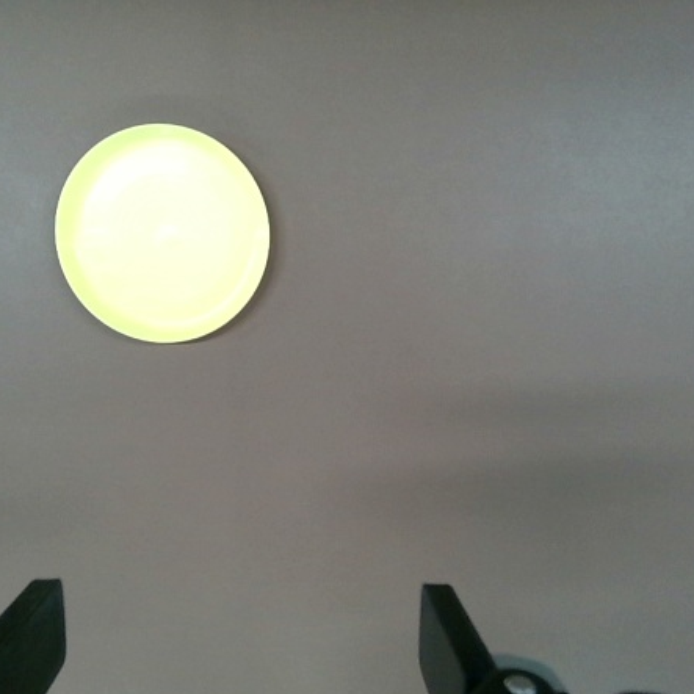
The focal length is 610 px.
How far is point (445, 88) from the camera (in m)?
0.517
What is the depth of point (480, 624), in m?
0.600
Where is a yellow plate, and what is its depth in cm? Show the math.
Position in the image: (162, 215)
Opposite edges: (84, 156), (238, 310)
Size in the image = sqrt((238 - 84)^2 + (310 - 156)^2) = 218 px
True size: about 18.3 cm
Depth = focal length * true size / size in the image = 610 * 18.3 / 218 = 51.2 cm
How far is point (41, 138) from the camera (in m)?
0.522
